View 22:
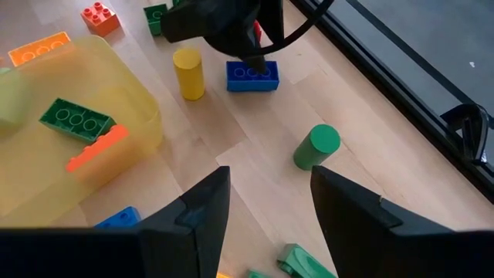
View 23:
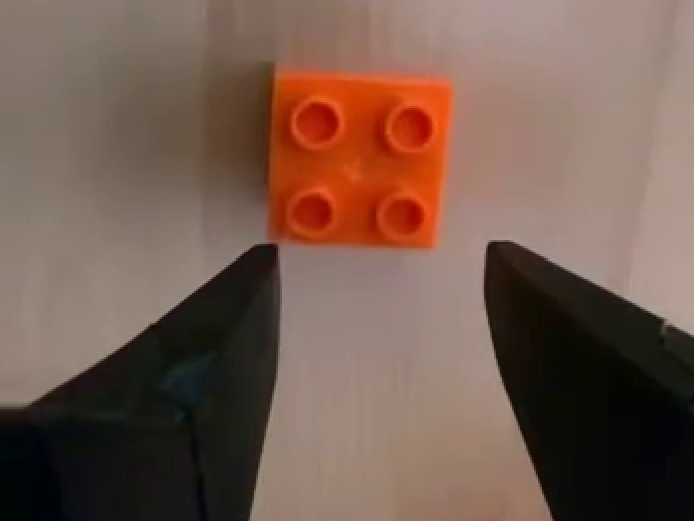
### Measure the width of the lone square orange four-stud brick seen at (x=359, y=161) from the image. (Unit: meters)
0.031

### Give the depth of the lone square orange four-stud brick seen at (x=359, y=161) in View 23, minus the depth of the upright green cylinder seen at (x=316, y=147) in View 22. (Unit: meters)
-0.122

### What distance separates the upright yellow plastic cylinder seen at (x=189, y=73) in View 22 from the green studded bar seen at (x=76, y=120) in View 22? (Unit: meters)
0.132

